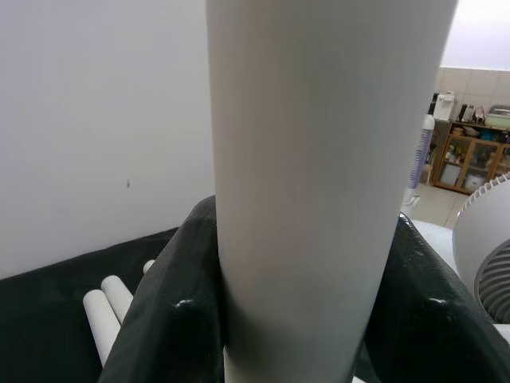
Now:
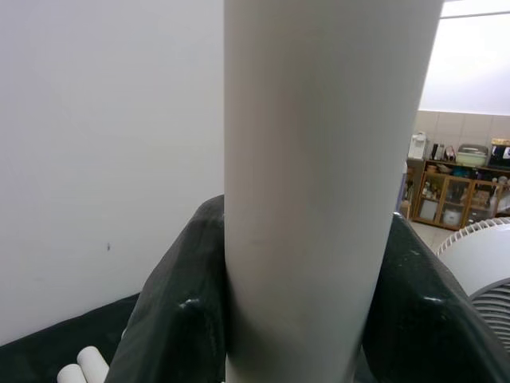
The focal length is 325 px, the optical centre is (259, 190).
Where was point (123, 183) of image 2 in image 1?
[142, 118]
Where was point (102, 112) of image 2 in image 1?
[120, 37]
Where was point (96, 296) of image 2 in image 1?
[118, 232]
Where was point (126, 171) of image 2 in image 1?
[145, 105]
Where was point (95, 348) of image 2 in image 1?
[117, 277]
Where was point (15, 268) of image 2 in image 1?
[38, 196]
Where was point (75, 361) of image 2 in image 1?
[99, 287]
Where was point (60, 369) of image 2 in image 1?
[86, 293]
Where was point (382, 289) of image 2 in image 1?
on the gripper
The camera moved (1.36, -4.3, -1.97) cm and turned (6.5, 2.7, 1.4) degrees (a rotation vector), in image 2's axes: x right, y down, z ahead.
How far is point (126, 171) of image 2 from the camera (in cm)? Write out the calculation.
In image 1: (145, 105)
Lens distortion: small
With the camera's turn undone = (145, 105) rotated by (-6.5, -2.7, -1.4) degrees = (129, 145)
Parallax in y = 145 - 171 = -26 px
Pixels from centre = 145 - 190 = -45 px
Depth = (focal length * move down - pixels from centre * move ahead) / parallax = (325 * (-4.3) - (-45) * (-1.97)) / (-26) = (-1397.5 - 88.65) / (-26) = -1486.15 / (-26) = 57.2 cm
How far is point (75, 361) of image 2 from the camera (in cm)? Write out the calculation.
In image 1: (99, 287)
Lens distortion: small
With the camera's turn undone = (99, 287) rotated by (-6.5, -2.7, -1.4) degrees = (75, 336)
Parallax in y = 336 - 361 = -25 px
Pixels from centre = 336 - 190 = 146 px
Depth = (focal length * move down - pixels from centre * move ahead) / parallax = (325 * (-4.3) - 146 * (-1.97)) / (-25) = (-1397.5 - (-287.62)) / (-25) = -1109.88 / (-25) = 44.4 cm
